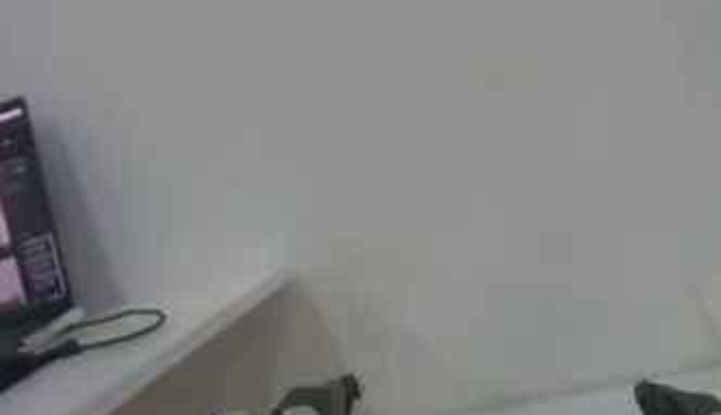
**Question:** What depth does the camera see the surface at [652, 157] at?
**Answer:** around 0.659 metres

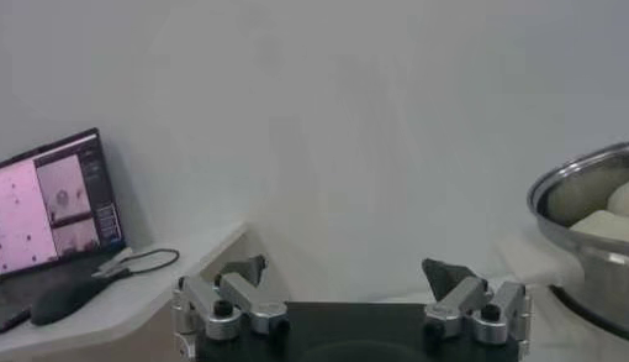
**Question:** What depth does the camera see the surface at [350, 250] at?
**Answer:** around 0.748 metres

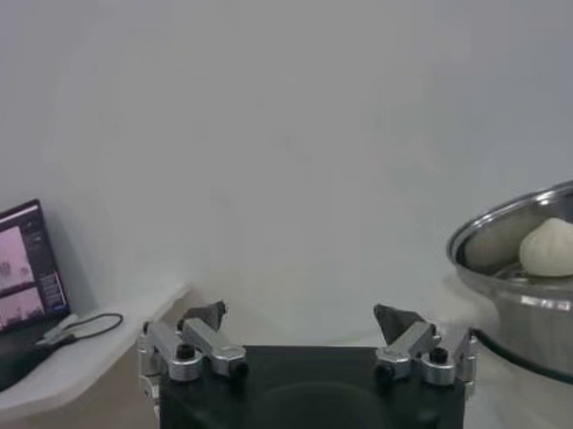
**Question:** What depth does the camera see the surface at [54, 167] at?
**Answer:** around 0.774 metres

